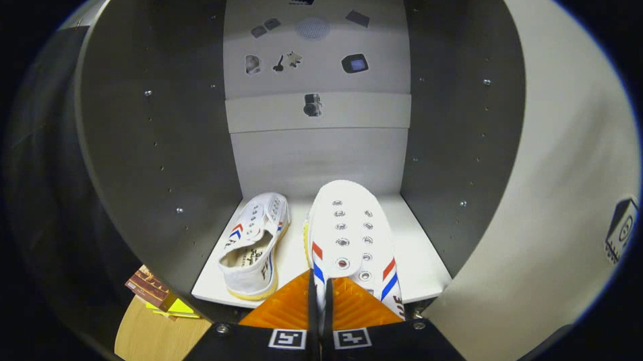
Operator: Estimate the camera's range to the white shelf at pixel (431, 265). [inches] Answer in a sentence.
Robot: The camera is separated from the white shelf at pixel (431, 265) by 10.2 in.
Operator: Between the spot at pixel (422, 157) and the spot at pixel (315, 106), how far is it in inches? Answer in a sentence.
Robot: Going straight from the spot at pixel (315, 106) to the spot at pixel (422, 157) covers 8.4 in.
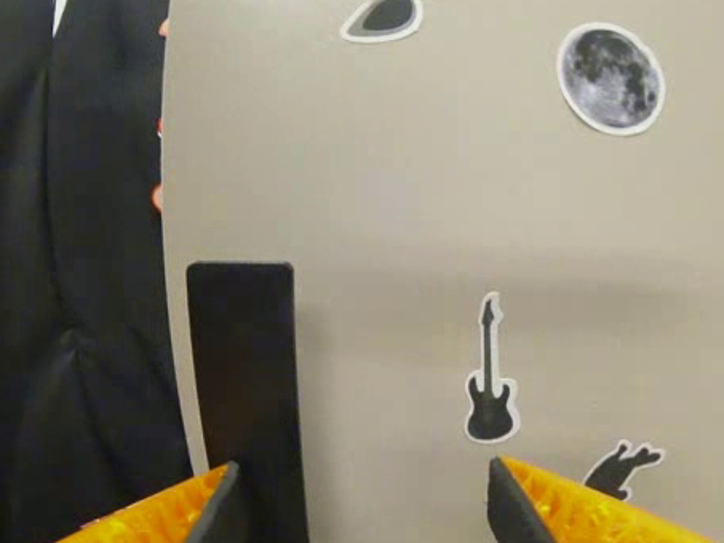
Operator: Estimate the camera's range to the spot at pixel (133, 154). [inches] Answer in a sentence.
Robot: The camera is separated from the spot at pixel (133, 154) by 32.4 in.
Operator: Between the spot at pixel (77, 515) and the spot at pixel (133, 154), how far is it in inches? Answer in a sentence.
Robot: Going straight from the spot at pixel (133, 154) to the spot at pixel (77, 515) covers 33.7 in.
